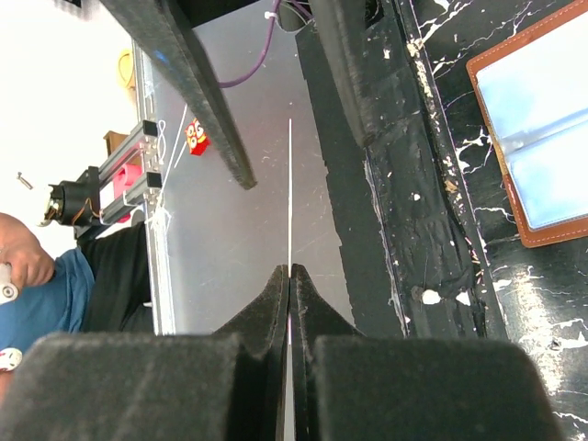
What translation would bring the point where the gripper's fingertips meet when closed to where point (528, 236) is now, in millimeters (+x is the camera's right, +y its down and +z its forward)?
(168, -11, 104)

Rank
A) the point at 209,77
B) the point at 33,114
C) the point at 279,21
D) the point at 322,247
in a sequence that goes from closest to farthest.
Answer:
1. the point at 209,77
2. the point at 322,247
3. the point at 279,21
4. the point at 33,114

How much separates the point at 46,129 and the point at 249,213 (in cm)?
210.9

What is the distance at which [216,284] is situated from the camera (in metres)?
0.548

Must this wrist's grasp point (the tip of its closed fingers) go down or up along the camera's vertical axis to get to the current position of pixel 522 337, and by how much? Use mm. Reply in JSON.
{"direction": "down", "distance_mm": 65}

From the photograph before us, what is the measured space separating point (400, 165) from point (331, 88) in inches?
5.00

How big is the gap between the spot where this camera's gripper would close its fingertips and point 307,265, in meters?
0.270

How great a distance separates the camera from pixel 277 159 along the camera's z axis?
0.460 m

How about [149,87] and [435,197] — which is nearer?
[435,197]

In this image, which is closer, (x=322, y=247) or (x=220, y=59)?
(x=322, y=247)

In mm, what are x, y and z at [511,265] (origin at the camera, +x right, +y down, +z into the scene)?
(166, 32, 273)

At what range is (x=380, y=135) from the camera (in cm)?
35.9

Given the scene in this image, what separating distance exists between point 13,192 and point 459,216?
2.252 m

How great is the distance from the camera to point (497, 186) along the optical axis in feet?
0.925

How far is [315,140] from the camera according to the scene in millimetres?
416

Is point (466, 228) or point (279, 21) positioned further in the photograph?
point (279, 21)

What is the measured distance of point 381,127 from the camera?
0.359 metres

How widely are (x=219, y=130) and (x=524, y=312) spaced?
10.41 inches

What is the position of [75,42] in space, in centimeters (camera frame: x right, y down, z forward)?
(-138.0, -114.5, 224.6)

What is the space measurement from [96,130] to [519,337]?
8.180 feet

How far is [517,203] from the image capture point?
0.261 m

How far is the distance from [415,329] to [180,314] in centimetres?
43.1

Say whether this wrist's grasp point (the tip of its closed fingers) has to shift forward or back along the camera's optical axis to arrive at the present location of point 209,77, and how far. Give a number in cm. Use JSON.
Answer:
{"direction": "back", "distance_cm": 3.1}

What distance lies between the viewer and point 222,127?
116mm

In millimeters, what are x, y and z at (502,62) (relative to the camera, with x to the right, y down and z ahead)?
(160, -124, 275)

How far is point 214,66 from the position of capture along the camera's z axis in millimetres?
575

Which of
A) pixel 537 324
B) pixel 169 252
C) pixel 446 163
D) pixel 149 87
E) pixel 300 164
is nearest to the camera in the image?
pixel 537 324
